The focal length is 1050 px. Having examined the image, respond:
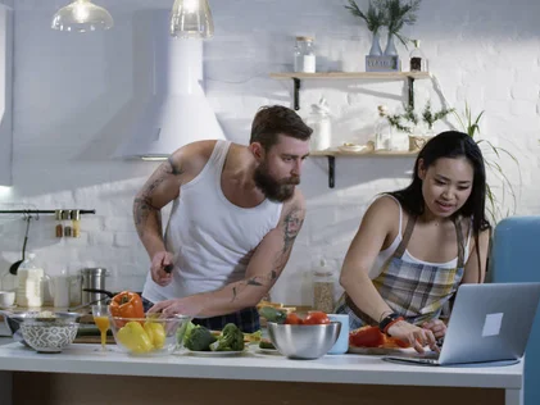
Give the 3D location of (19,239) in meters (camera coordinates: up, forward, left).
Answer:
(-0.21, 6.05, 1.45)

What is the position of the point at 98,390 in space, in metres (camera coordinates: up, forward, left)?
(-0.54, 2.98, 0.49)

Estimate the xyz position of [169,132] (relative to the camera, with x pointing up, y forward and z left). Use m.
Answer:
(0.37, 5.51, 0.53)

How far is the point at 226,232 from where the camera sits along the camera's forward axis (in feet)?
12.9

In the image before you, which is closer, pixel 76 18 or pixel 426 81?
pixel 76 18

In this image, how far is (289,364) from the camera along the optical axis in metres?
2.73

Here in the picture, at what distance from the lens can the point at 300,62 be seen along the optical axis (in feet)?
18.2

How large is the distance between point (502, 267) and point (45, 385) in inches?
100

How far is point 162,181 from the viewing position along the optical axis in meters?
4.13

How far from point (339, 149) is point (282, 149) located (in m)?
1.83

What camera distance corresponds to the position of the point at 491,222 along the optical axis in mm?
5497

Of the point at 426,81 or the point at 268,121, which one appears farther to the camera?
the point at 426,81

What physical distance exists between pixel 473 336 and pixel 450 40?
3174mm

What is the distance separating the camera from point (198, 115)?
557 centimetres

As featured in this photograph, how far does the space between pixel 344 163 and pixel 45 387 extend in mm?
2950

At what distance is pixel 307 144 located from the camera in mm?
3685

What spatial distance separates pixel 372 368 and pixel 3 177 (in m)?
3.78

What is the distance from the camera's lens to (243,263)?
3979 millimetres

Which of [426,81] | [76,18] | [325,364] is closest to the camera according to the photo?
[325,364]

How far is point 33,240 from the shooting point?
19.8 feet

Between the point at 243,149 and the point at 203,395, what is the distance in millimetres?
1296

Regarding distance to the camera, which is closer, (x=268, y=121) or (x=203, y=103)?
(x=268, y=121)

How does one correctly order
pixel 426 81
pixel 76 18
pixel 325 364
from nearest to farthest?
pixel 325 364 → pixel 76 18 → pixel 426 81
